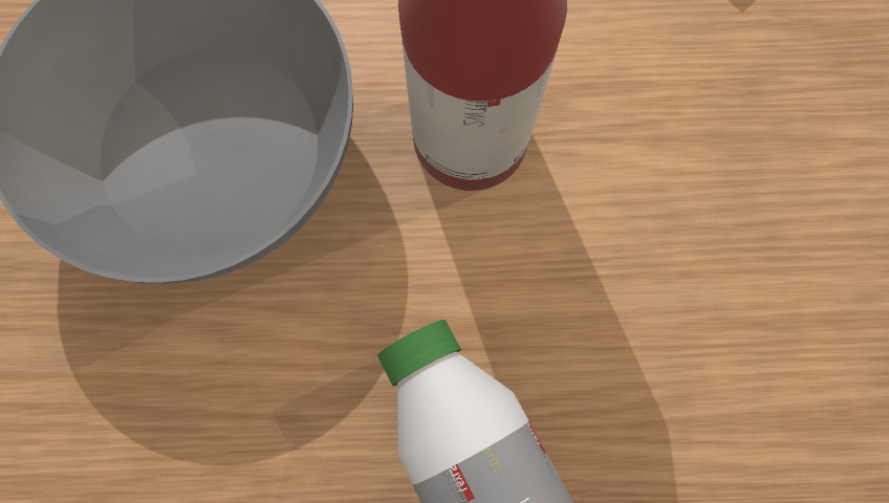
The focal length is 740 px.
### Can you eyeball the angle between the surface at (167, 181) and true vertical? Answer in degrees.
Approx. 90 deg.

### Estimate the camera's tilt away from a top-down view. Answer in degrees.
Approx. 13 deg.

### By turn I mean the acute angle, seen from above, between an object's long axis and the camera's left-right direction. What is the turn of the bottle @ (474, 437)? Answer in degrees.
Approx. 62 deg.

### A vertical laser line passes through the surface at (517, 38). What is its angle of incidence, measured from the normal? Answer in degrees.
Approx. 67 deg.

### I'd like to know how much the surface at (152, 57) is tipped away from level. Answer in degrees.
Approx. 57 deg.

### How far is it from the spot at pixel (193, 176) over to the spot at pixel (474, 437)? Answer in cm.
Approx. 17.2cm.

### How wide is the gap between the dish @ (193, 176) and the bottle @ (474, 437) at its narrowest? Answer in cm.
Approx. 5.5cm.

